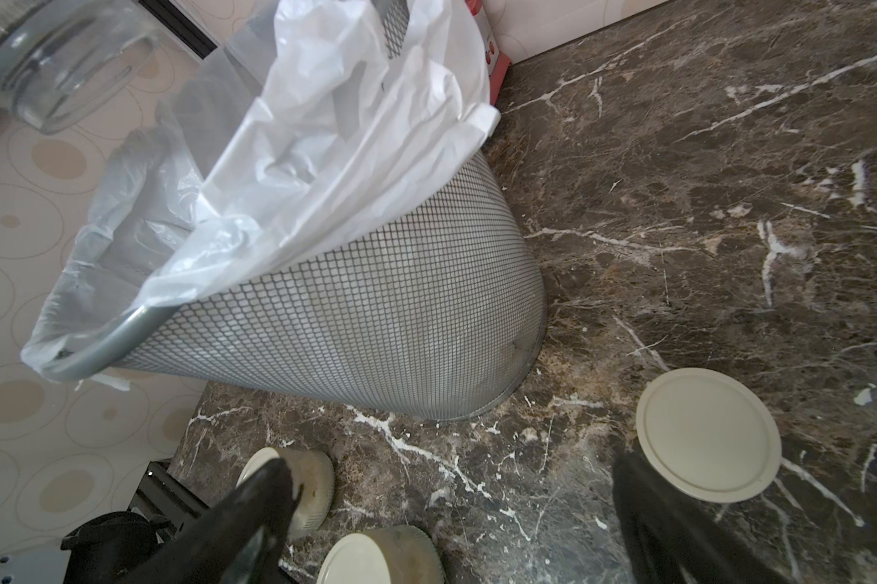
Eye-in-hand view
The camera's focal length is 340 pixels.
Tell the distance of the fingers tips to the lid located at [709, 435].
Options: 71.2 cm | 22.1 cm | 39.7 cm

22.1 cm

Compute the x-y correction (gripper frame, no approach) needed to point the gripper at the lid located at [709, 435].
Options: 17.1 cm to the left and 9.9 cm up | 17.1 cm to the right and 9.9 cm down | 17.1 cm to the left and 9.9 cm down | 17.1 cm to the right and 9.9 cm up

17.1 cm to the right and 9.9 cm down

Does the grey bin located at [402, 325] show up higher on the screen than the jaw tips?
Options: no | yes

yes

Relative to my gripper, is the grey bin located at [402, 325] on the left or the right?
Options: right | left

left

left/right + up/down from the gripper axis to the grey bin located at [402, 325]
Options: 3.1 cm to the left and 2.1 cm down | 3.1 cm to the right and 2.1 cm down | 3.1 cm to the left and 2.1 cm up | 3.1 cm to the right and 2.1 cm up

3.1 cm to the left and 2.1 cm down

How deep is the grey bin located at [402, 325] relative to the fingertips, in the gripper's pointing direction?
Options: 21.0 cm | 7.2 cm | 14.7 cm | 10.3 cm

10.3 cm

